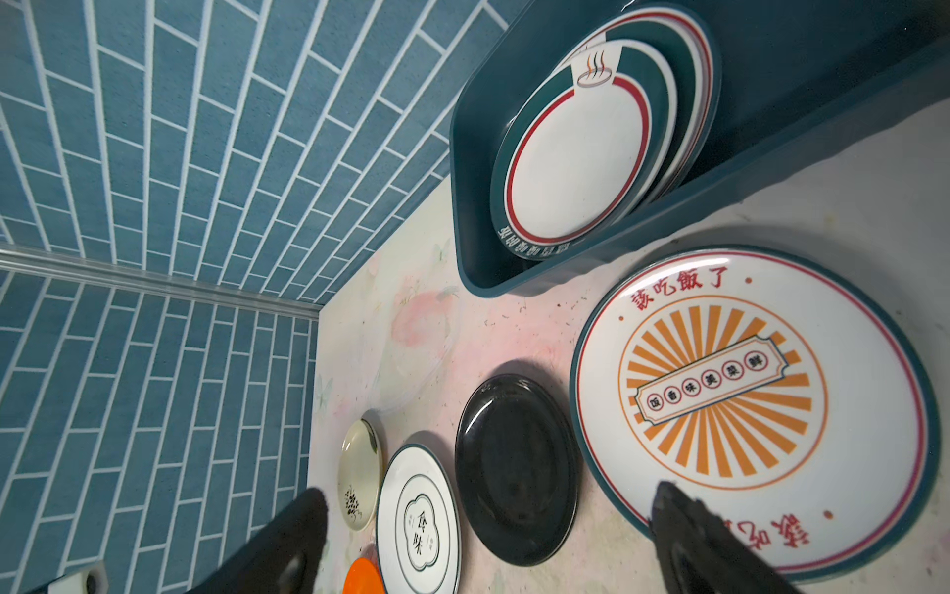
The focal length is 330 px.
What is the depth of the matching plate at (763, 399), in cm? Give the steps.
Actual size ≈ 14.8 cm
Opposite edges: (723, 518), (802, 260)
Size in the image = √((802 − 723)² + (518 − 260)²) = 270 px
Distance from the camera = focal length × actual size / size in the image = 330 × 14.8 / 270 = 18.1 cm
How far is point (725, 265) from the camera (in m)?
0.22
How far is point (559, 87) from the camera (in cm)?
31.9
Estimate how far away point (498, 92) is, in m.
0.37
